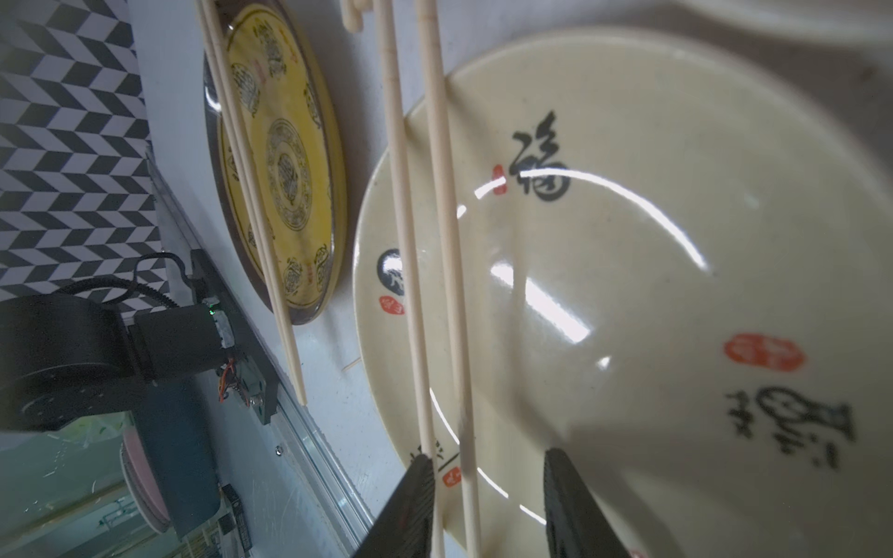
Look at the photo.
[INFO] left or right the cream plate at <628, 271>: right
